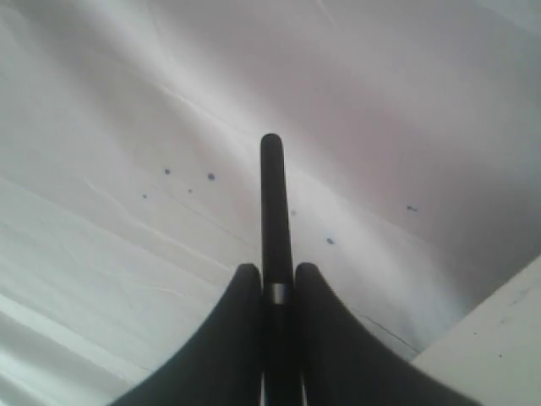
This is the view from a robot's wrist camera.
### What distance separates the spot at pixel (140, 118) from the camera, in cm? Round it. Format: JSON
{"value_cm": 56}

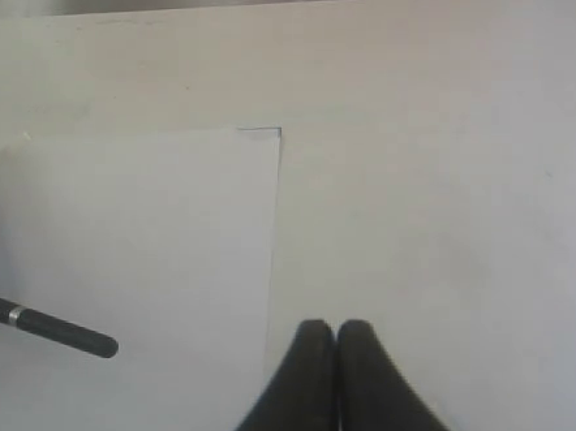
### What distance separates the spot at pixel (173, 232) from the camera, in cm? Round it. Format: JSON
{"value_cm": 40}

